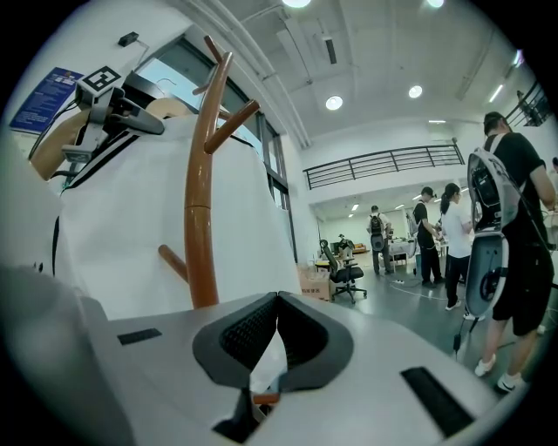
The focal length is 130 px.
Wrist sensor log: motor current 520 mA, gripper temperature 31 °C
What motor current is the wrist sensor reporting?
The motor current reads 520 mA.

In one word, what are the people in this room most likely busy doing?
Working

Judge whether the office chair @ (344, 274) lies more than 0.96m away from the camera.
yes

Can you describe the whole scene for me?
A wide-angle view shows a bright, high-ceilinged indoor space with white walls and a railed upper level. A brown wooden stand with pegs rises in front of a white surface on the left, and dark gripper jaws are in the foreground. Several people stand on the right and farther back, some wearing equipment on their backs.

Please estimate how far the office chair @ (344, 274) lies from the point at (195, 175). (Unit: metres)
approx 2.57m

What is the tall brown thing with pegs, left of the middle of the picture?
A wooden coat stand

